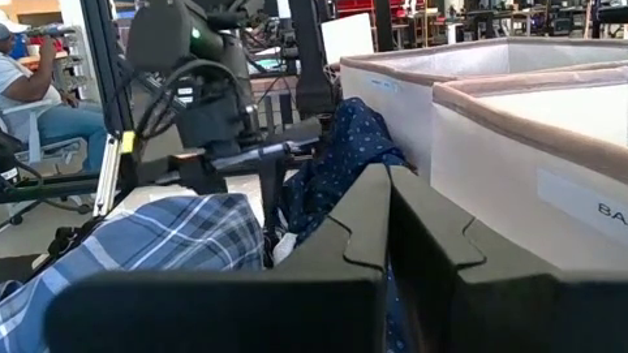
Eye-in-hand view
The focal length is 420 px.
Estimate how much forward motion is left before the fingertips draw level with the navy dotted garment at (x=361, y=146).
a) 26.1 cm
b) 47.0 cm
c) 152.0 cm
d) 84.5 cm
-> a
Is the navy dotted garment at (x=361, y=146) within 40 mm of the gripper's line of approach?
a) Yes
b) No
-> b
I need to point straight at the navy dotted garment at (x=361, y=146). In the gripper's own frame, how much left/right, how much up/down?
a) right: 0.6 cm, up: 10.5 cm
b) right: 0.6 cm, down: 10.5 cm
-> b
